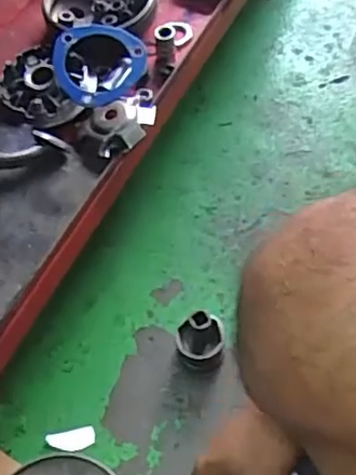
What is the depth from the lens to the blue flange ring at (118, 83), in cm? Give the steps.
Edge pixels: (52, 63), (147, 63)
Actual size across the line of sight ≈ 10.5 cm
Apparent size = 147 − 52 = 95 px
Focal length ≈ 620 px
Distance from the camera = focal length × actual size / apparent size = 620 × 10.5 / 95 = 68.5 cm
